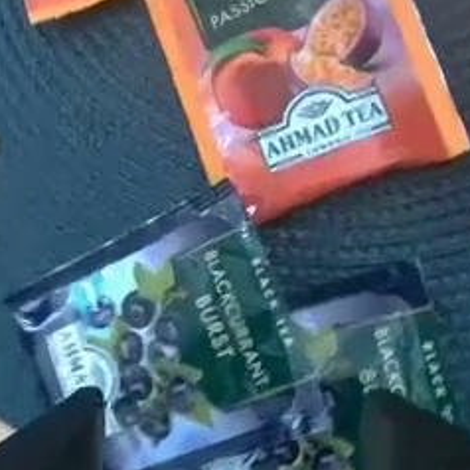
In the horizontal range covered by the orange tea sachet at column 297, row 48 and the dark blackcurrant sachet at column 153, row 320, is the dark blackcurrant sachet at column 153, row 320 at the left or right end?
left
Always grabbing the rightmost remaining item in view, which of the dark blackcurrant sachet at column 153, row 320 or the orange tea sachet at column 297, row 48 gets picked second?
the dark blackcurrant sachet
